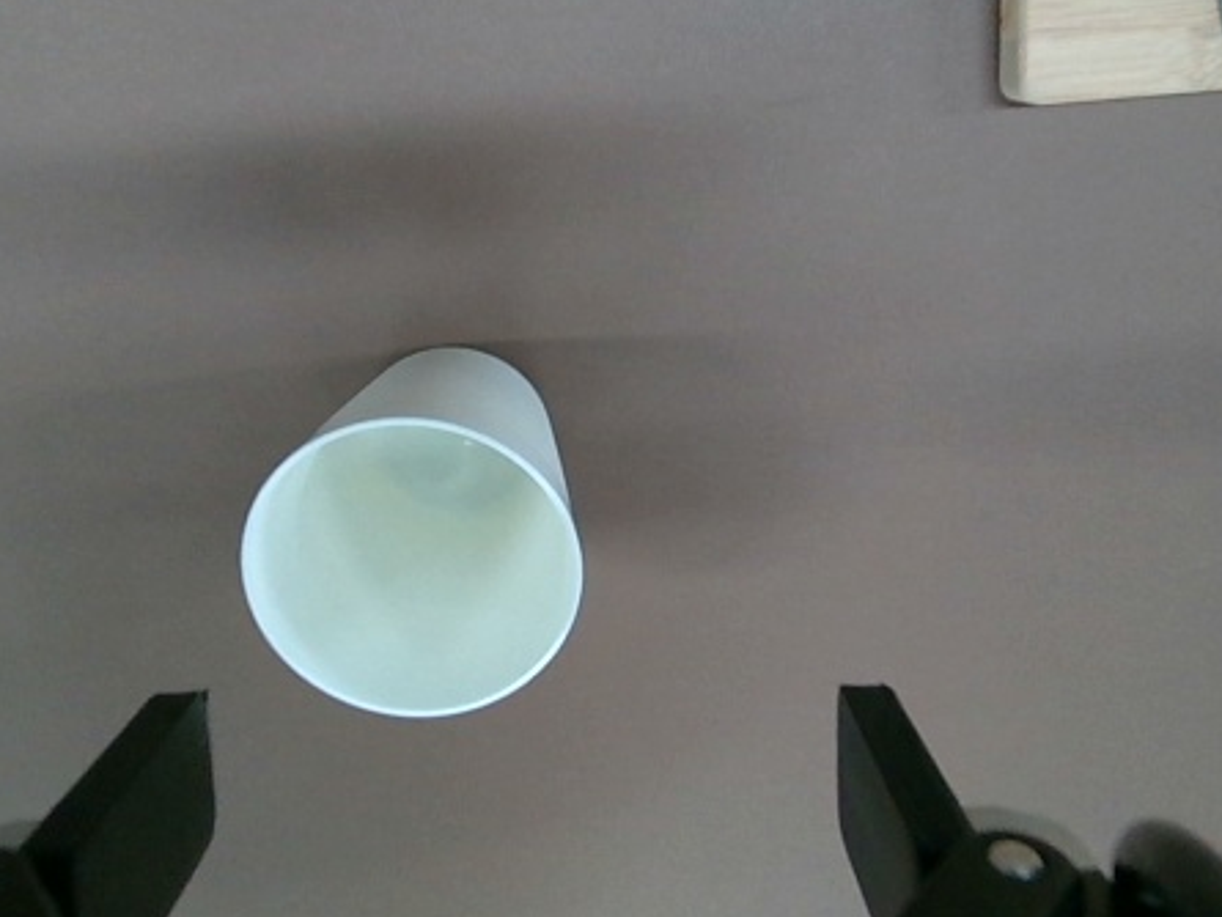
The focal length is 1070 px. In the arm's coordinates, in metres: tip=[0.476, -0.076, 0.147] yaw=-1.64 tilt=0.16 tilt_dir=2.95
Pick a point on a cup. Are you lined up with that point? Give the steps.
Cup: at (451, 599)
Going straight down, the gripper lands at: (549, 477)
Offset right in the picture ≈ -0.028 m
Offset up in the picture ≈ -0.043 m
Picture right, in the arm's axes = (cos(yaw), sin(yaw)) = (cos(-1.64), sin(-1.64)) = (-0.069, -0.998)
Picture up, in the arm's axes = (-sin(yaw), cos(yaw)) = (0.998, -0.069)
Move = offset right · picture right + offset up · picture up = -0.028 · (-0.069, -0.998) + (-0.043) · (0.998, -0.069) = (-0.041, 0.031) m
Goal = tip + move = (0.476, -0.076) + (-0.041, 0.031) = (0.435, -0.045) m
Length of the move = √((-0.041)² + 0.031²) = 0.051 m
Lined up (within 0.02 m)? 0.051 ≥ 0.02, so no
